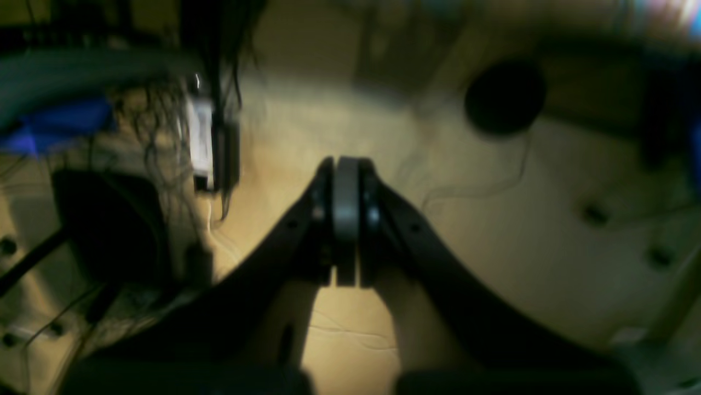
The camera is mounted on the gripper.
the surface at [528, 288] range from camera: 23.1 cm
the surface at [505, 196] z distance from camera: 20.9 cm
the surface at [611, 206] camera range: 20.2 cm
